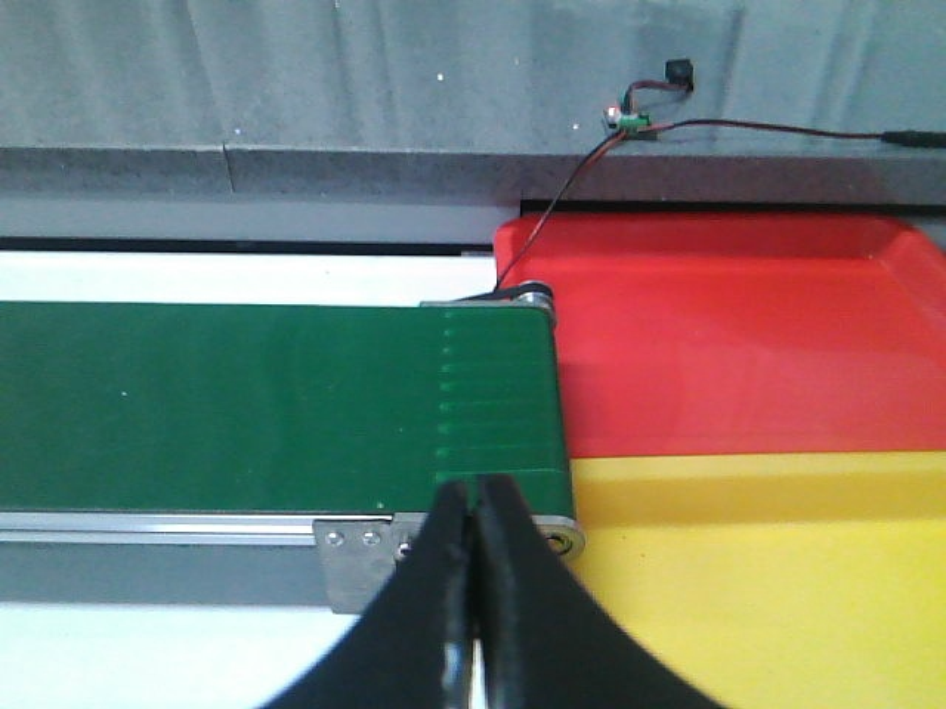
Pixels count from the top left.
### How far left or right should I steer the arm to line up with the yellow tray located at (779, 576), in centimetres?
It's 14.7 cm to the right.

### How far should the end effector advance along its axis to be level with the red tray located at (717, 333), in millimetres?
Looks like 382 mm.

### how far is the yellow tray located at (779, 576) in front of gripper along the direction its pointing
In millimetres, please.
About 198 mm, forward only.

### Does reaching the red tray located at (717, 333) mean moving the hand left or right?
right

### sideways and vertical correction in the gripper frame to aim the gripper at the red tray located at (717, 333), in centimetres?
It's 16.8 cm to the right and 10.5 cm down in the gripper's frame.

